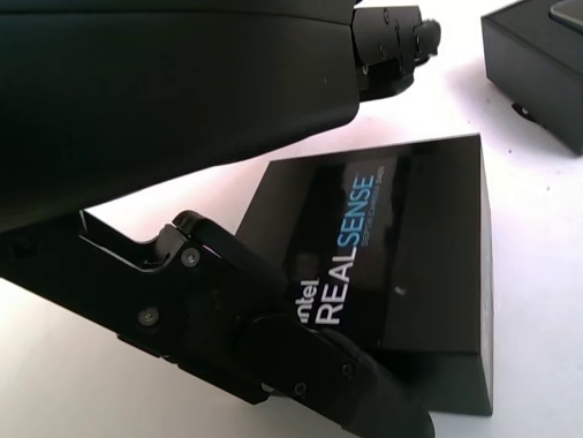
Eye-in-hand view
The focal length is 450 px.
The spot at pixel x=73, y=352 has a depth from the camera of 0.196 m.
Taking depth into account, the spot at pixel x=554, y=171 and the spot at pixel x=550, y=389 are 0.089 m apart.
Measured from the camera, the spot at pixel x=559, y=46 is 0.165 m away.
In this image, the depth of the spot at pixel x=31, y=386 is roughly 0.192 m.
